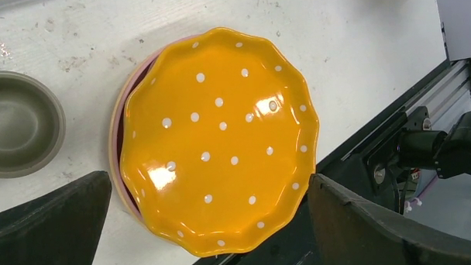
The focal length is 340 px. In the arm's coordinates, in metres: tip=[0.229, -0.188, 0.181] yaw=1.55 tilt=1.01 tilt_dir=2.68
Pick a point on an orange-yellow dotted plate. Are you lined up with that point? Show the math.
Orange-yellow dotted plate: pixel (222, 125)
Spot straight below the gripper: (123, 161)
Error right in the image ≈ 0.091 m
Error up in the image ≈ 0.029 m
Image right, in the arm's axes = (cos(yaw), sin(yaw)) = (cos(1.55), sin(1.55)) = (0.021, 1.000)
Image up, in the arm's axes = (-sin(yaw), cos(yaw)) = (-1.000, 0.021)
Move = error right × image right + error up × image up = 0.091 × (0.021, 1.000) + 0.029 × (-1.000, 0.021) = (-0.027, 0.092) m
New position = tip + move = (0.229, -0.188) + (-0.027, 0.092) = (0.202, -0.096) m
Distance to move = √((-0.027)² + 0.092²) = 0.096 m
Lined up (within 0.02 m)? 0.096 ≥ 0.02, so no
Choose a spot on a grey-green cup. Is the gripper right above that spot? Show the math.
Grey-green cup: pixel (3, 122)
Spot straight below the gripper: (123, 161)
Error right in the image ≈ -0.075 m
Error up in the image ≈ 0.028 m
Image right, in the arm's axes = (cos(yaw), sin(yaw)) = (cos(1.55), sin(1.55)) = (0.021, 1.000)
Image up, in the arm's axes = (-sin(yaw), cos(yaw)) = (-1.000, 0.021)
Move = error right × image right + error up × image up = -0.075 × (0.021, 1.000) + 0.028 × (-1.000, 0.021) = (-0.030, -0.074) m
New position = tip + move = (0.229, -0.188) + (-0.030, -0.074) = (0.199, -0.262) m
Distance to move = √((-0.030)² + (-0.074)²) = 0.080 m
Lined up (within 0.02 m)? 0.080 ≥ 0.02, so no
